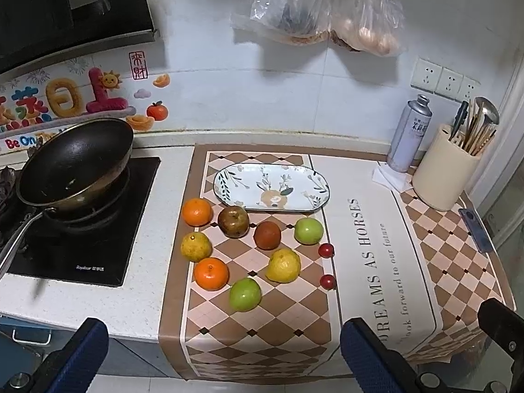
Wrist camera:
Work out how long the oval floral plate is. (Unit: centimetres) 28.1 centimetres.
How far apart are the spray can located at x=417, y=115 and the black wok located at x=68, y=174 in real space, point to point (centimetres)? 95.1 centimetres.
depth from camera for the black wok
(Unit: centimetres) 66.5 centimetres.
